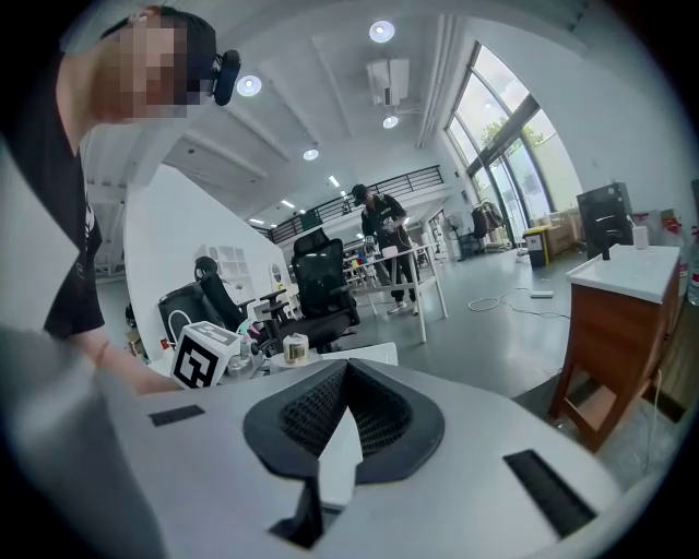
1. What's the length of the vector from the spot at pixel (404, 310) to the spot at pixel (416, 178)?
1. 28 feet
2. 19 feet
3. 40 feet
2
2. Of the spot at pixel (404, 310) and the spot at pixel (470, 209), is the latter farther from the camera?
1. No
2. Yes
2
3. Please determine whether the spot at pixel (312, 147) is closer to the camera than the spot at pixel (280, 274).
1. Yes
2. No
2
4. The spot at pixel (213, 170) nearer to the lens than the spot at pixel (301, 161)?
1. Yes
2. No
1
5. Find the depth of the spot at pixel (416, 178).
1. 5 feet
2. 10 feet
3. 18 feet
3
